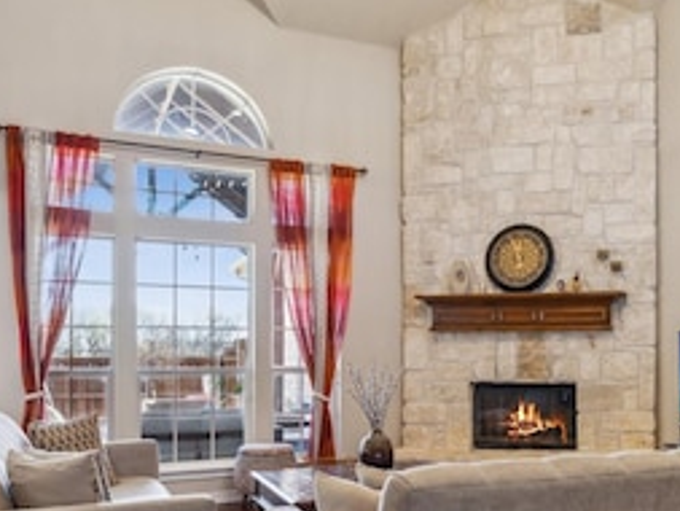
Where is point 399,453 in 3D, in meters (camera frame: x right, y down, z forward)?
(0.45, 1.47, 5.76)

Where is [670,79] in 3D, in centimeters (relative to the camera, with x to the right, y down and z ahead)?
(260, -139, 604)

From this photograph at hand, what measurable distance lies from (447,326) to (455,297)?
0.28 m

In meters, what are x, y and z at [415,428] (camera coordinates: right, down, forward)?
(0.64, 1.46, 6.52)

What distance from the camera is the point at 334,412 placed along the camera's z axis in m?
6.54

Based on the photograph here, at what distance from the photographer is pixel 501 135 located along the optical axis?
21.6 ft

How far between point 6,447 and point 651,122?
4962 millimetres

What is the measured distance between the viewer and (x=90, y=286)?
625 cm

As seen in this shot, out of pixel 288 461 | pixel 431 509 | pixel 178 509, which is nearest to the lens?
pixel 431 509

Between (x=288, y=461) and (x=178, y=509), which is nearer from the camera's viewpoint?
(x=178, y=509)

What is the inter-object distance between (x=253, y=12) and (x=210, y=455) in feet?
11.5

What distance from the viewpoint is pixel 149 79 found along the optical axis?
21.3 ft

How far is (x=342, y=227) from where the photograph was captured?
664 centimetres

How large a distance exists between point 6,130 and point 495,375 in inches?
153

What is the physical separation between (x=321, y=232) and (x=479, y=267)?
4.33ft

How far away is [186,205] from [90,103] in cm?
93

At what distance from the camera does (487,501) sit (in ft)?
6.21

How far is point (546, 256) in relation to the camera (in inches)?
247

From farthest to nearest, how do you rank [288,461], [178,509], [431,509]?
[288,461]
[178,509]
[431,509]

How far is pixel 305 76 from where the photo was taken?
683 centimetres

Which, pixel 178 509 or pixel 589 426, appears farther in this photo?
pixel 589 426

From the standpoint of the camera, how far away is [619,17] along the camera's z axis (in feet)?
21.0
